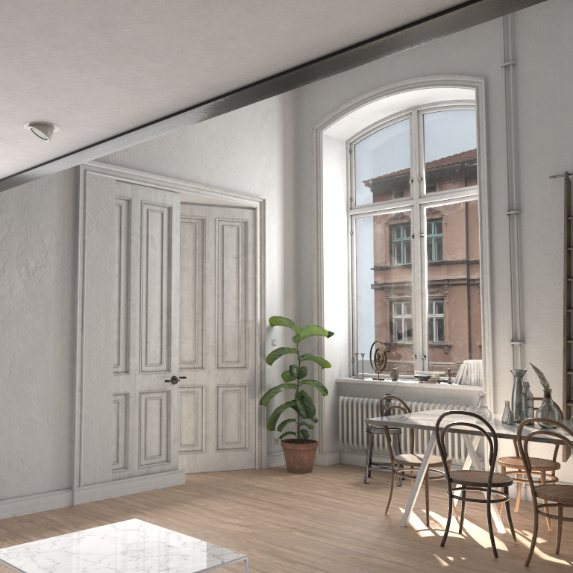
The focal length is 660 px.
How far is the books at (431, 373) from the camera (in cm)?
680.4
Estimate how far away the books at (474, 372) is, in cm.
644.5
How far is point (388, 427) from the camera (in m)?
6.487
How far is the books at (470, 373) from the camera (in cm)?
650.1
